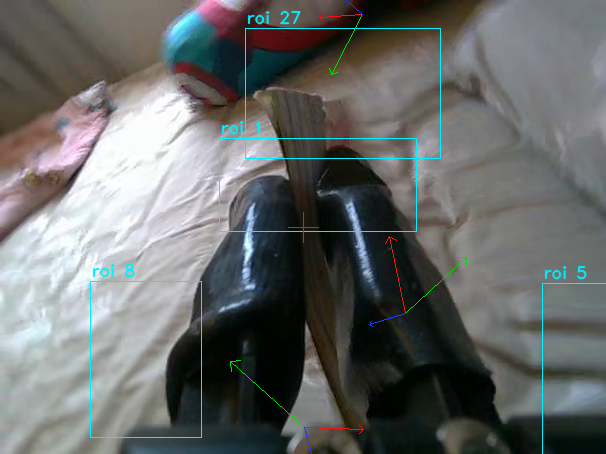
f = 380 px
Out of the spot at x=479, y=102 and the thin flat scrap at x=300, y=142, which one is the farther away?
The spot at x=479, y=102
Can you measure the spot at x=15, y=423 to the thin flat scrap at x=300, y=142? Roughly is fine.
55cm
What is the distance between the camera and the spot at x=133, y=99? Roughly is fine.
111cm
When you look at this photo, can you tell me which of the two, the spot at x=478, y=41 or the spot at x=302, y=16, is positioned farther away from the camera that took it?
The spot at x=302, y=16
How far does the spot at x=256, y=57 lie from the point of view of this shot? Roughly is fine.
73cm
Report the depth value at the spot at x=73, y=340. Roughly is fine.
51cm
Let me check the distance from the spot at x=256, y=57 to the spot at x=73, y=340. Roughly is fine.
58cm
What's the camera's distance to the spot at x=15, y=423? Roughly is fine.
45cm
